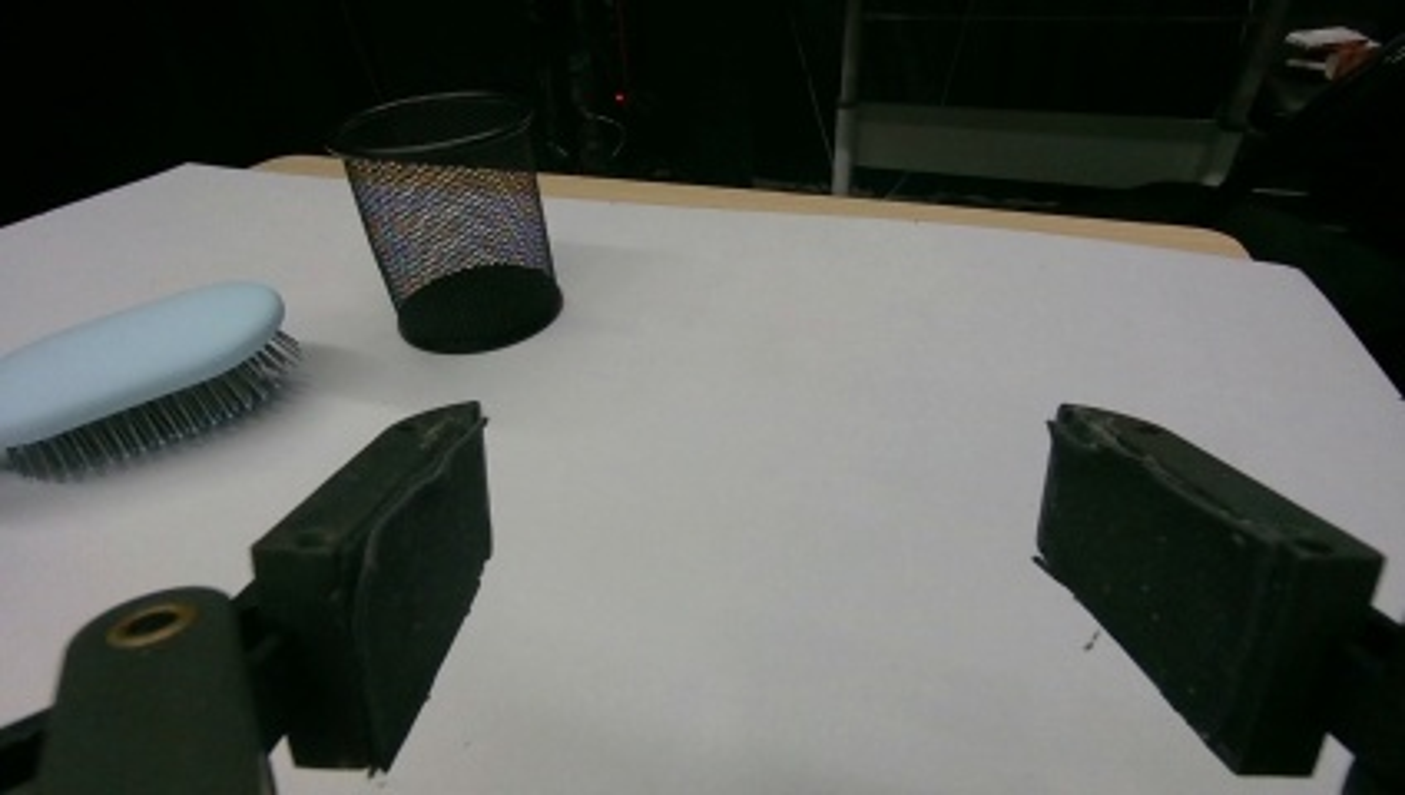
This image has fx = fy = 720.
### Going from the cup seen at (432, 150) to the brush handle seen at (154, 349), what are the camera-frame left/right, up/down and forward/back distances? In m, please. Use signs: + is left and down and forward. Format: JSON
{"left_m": 0.117, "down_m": 0.078, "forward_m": 0.008}

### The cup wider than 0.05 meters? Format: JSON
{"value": true}

